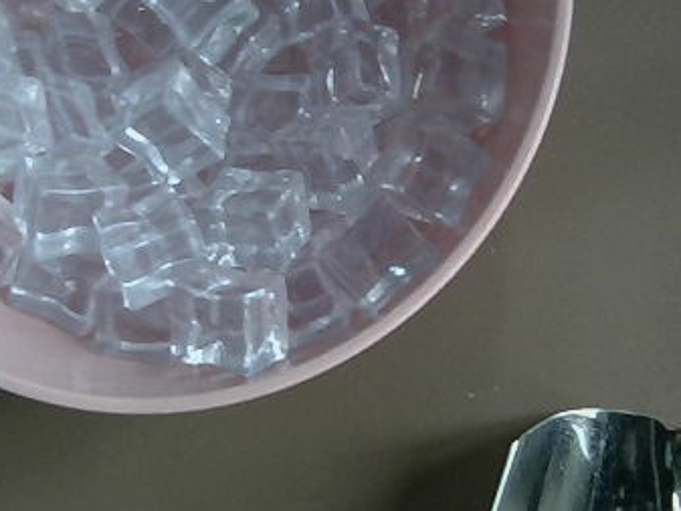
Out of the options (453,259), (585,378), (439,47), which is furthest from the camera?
(585,378)

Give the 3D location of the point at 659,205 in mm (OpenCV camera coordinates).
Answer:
(102, -16, 299)

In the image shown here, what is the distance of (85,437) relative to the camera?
318mm

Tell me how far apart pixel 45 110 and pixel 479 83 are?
0.381 ft

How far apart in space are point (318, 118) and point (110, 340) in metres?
0.084

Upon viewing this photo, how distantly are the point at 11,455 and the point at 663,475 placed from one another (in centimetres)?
21.5

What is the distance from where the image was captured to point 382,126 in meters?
0.257

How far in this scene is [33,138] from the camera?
0.829 ft

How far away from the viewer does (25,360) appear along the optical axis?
0.766 feet

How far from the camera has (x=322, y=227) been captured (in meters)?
0.248

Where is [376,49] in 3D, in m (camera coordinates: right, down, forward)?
(0.010, -0.058, 0.268)

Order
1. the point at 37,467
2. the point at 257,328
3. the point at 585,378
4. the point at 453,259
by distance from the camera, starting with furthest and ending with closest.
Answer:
the point at 37,467 → the point at 585,378 → the point at 257,328 → the point at 453,259

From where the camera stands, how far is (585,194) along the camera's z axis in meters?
0.302

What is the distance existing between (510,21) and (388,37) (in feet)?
0.115

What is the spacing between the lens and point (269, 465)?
0.307 meters

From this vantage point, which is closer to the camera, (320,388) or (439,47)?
(439,47)

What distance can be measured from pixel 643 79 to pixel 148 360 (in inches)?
7.10

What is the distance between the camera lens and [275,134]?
0.266 meters

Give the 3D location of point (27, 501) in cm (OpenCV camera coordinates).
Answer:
(-10.7, 8.4, 31.9)

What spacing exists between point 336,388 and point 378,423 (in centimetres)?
1.8

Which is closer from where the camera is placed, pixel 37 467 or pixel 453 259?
pixel 453 259

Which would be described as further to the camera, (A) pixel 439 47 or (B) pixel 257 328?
(A) pixel 439 47

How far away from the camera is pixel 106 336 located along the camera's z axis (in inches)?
10.14
